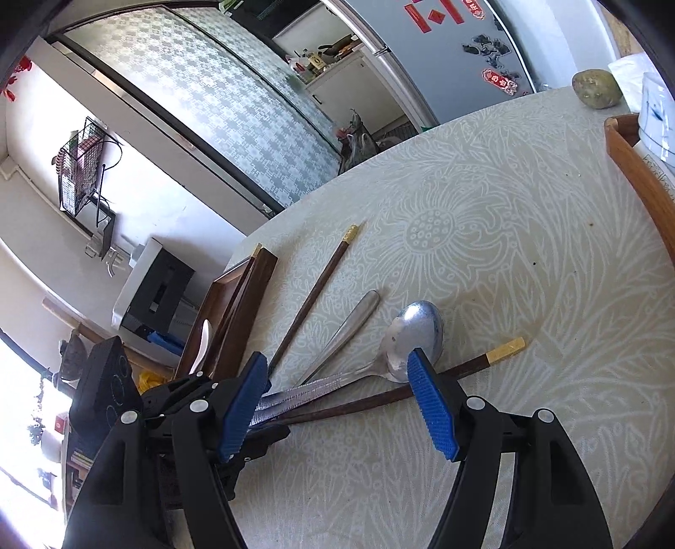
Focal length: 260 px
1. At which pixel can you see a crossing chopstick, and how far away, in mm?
(504, 348), 111 millimeters
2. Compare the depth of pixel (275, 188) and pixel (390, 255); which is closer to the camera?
pixel (390, 255)
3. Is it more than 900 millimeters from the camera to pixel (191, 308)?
Yes.
